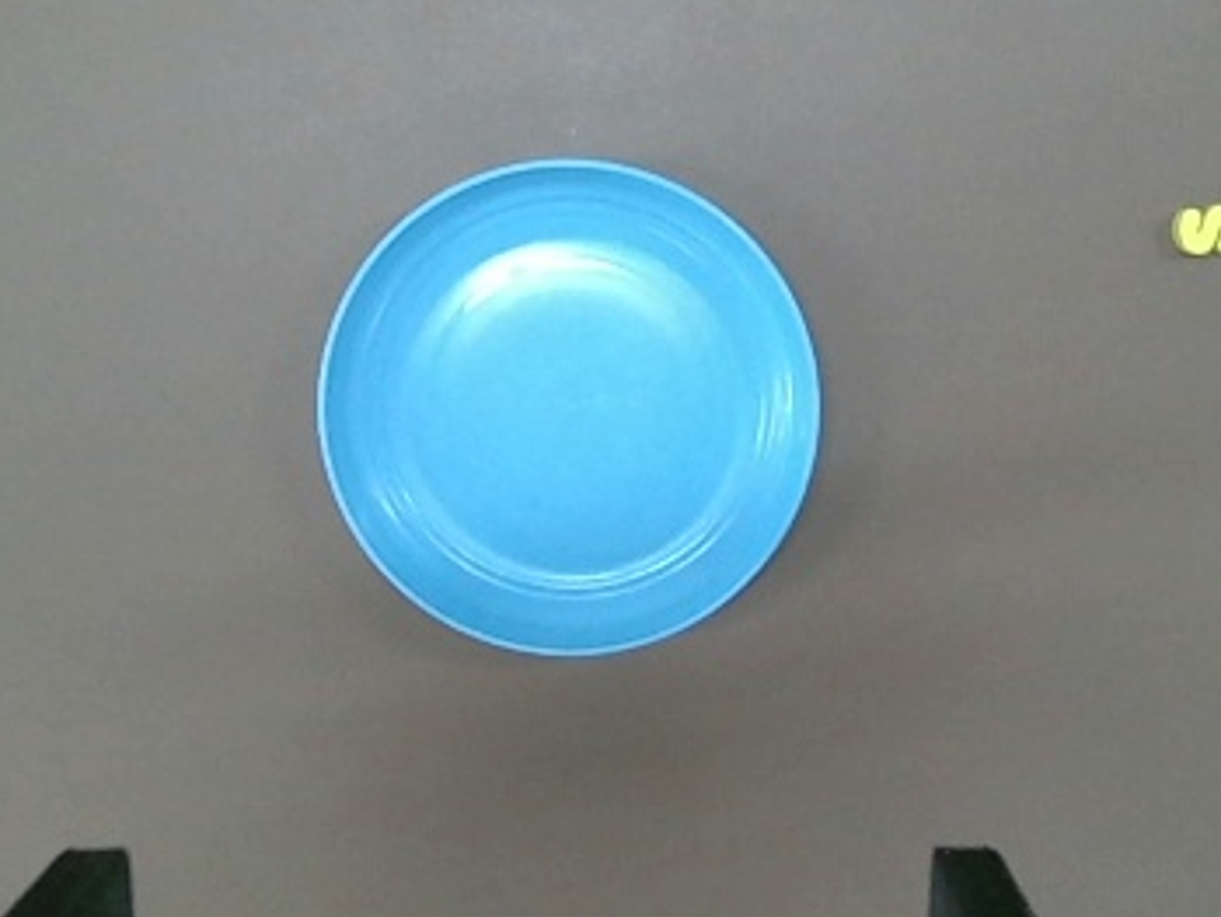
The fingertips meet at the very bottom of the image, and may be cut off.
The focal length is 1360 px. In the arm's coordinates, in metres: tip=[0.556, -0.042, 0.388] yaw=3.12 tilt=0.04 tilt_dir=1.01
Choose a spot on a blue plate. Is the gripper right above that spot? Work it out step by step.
Blue plate: pixel (566, 395)
Where the gripper would land: (615, 405)
Error right in the picture ~ -0.019 m
Error up in the picture ~ 0.004 m
Picture right, in the arm's axes = (cos(yaw), sin(yaw)) = (cos(3.12), sin(3.12)) = (-1.000, 0.022)
Picture up, in the arm's axes = (-sin(yaw), cos(yaw)) = (-0.022, -1.000)
Move = error right * picture right + error up * picture up = -0.019 * (-1.000, 0.022) + 0.004 * (-0.022, -1.000) = (0.019, -0.004) m
Target = tip + move = (0.556, -0.042) + (0.019, -0.004) = (0.575, -0.046) m
Distance to move = sqrt(0.019**2 + (-0.004)**2) = 0.019 m
Lined up (within 0.02 m)? 0.019 < 0.02, so yes
